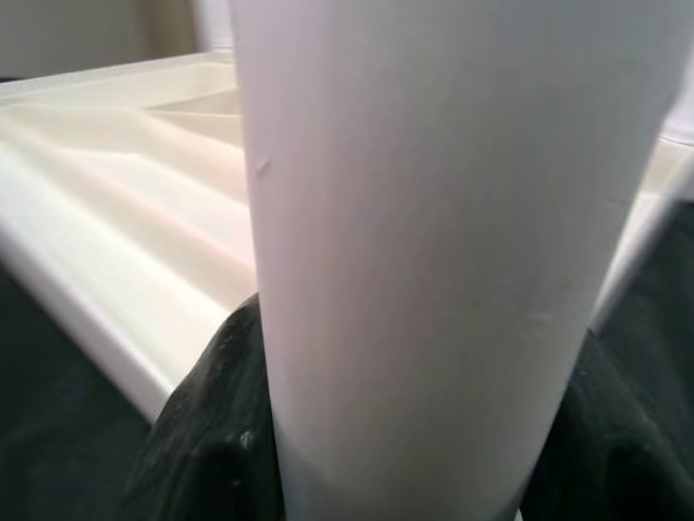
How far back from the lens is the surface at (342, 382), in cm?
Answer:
5.4 cm.
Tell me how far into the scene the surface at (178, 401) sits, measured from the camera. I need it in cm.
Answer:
6.1 cm.
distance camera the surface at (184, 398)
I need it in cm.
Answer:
6.1 cm.
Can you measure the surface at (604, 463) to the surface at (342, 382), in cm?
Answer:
3.2 cm.
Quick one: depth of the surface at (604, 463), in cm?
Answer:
5.5 cm.
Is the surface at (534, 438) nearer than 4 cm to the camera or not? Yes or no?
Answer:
No.
